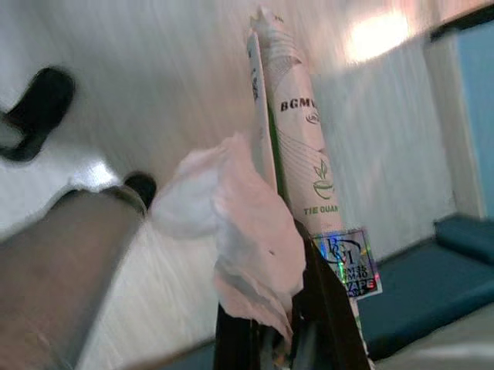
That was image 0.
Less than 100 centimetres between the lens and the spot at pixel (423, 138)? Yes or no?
yes
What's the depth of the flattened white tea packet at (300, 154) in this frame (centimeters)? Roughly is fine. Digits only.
11
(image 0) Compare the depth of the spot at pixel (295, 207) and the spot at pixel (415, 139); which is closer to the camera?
spot at pixel (295, 207)
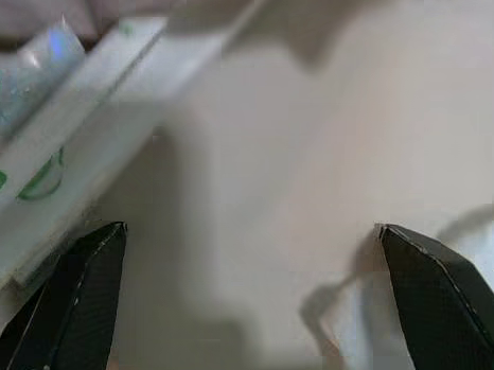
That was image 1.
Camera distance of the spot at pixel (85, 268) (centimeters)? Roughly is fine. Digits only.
8
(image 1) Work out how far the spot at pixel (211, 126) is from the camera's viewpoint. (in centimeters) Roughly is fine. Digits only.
11
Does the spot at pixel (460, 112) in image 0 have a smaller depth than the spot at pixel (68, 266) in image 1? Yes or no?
no
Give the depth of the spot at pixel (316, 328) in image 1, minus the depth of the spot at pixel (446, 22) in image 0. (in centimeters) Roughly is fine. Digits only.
-54
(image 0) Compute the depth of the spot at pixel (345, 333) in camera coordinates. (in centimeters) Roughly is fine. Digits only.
6
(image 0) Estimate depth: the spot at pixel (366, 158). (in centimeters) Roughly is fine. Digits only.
70
